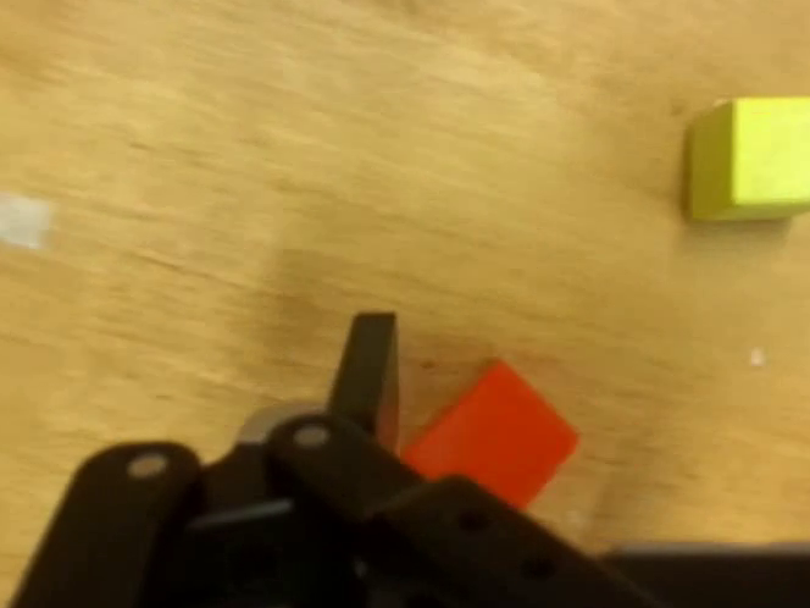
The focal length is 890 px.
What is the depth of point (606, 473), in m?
0.26
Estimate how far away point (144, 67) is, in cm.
23.1
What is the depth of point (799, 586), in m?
0.09
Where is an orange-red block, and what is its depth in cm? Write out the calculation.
Position in the image: (505, 435)
Edge pixels: (450, 406), (538, 494)
Span in the image = √((538 − 450)² + (494 − 406)²) = 124 px
Real span ≈ 3.4 cm
Depth = focal length × real span ÷ span in the image = 890 × 3.4 ÷ 124 = 24.4 cm
